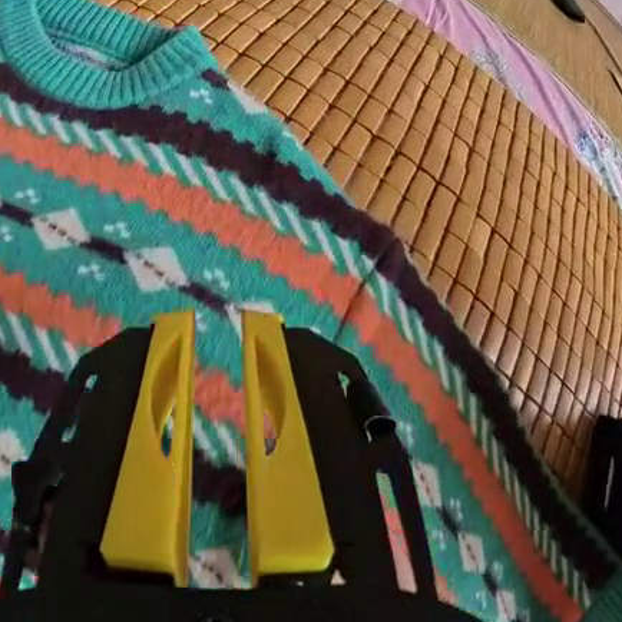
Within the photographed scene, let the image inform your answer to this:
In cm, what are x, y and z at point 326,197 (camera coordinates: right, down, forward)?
(1.4, -9.0, 31.4)

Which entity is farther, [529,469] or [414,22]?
[414,22]

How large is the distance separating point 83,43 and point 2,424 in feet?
1.087

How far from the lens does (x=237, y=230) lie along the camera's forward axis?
286mm

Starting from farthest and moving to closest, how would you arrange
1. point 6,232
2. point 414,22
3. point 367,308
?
point 414,22, point 367,308, point 6,232

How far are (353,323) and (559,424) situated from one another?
28.2 centimetres

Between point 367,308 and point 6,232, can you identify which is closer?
point 6,232

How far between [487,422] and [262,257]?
24.1 centimetres

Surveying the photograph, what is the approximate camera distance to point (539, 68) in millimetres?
584

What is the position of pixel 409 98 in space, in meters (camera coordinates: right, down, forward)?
(0.119, -0.235, 0.418)

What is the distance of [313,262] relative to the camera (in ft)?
0.988

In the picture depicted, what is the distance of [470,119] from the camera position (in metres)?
0.453

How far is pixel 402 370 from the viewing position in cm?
31.1

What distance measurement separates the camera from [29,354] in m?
0.212

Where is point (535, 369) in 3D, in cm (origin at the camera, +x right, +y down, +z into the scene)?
(23.6, 5.8, 39.3)

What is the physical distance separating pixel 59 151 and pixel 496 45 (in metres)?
0.659

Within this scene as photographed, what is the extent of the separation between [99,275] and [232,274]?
93 millimetres

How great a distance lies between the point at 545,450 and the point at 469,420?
0.131m

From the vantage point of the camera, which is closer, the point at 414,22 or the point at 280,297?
the point at 280,297

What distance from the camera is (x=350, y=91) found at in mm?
387

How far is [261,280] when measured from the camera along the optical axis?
28.3 centimetres

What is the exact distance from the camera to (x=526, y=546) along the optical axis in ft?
1.098

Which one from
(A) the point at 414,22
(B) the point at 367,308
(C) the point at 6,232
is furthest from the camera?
(A) the point at 414,22
